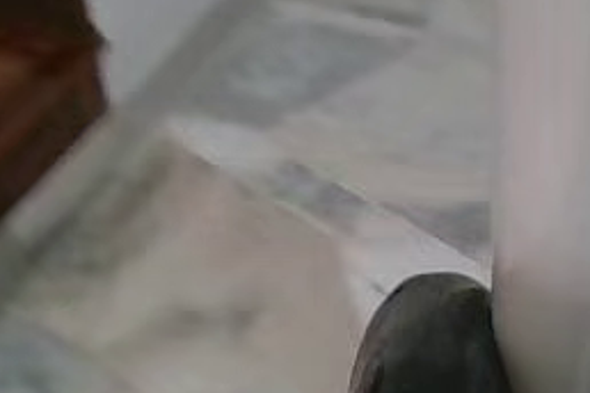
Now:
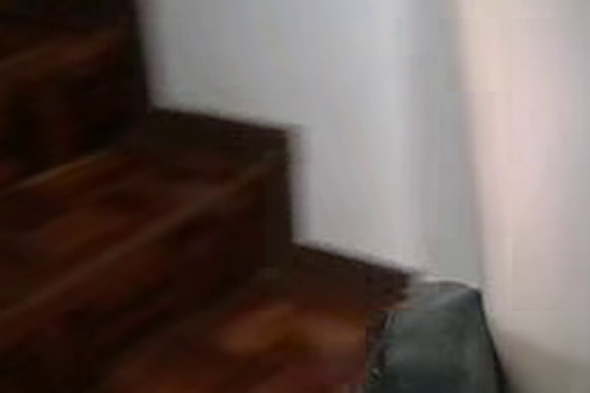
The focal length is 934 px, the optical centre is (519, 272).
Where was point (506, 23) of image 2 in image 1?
moved
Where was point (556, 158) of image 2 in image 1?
moved
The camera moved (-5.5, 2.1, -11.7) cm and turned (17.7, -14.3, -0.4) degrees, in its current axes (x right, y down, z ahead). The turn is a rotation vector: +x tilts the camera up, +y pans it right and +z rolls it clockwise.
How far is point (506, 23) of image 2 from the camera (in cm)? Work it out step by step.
Same point in image 1: it moved, so can't triangulate
Depth ~ 6.6 cm
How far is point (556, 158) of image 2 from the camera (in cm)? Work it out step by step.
Same point in image 1: it moved, so can't triangulate
Depth ~ 7.1 cm
